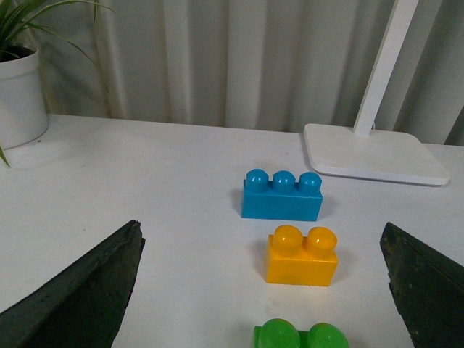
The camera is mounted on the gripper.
To point straight at the yellow block, the robot's hand shifts in its camera picture down.
Relative to the gripper, the yellow block is on the right.
